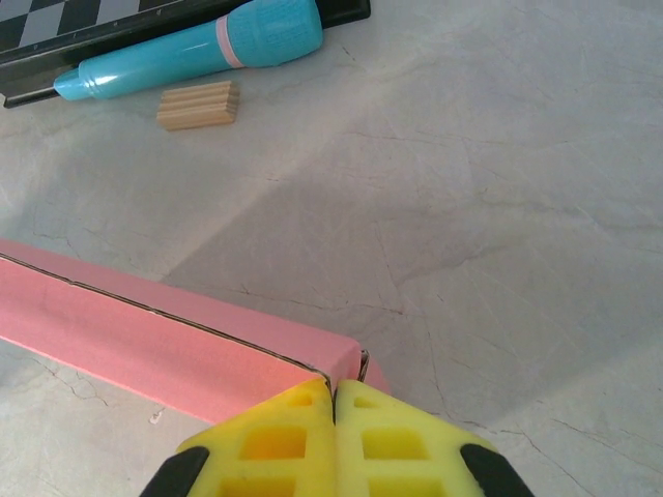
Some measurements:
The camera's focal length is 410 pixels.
[request] Would you say the small wooden block located at <201, 106> is narrower than 6 cm? (Y/N)
[reply] Y
[request] If the checkered board located at <31, 23> stays put, which way does the small wooden block located at <201, 106> go to reach it, right or left?
[reply] left
[request] Given that the paper box located at <210, 357> won't move, must the checkered board located at <31, 23> go left or right to reach it?
[reply] right
[request] In the image, going from the small wooden block located at <201, 106> to the paper box located at <210, 357>, is the direction up or down?
[reply] down
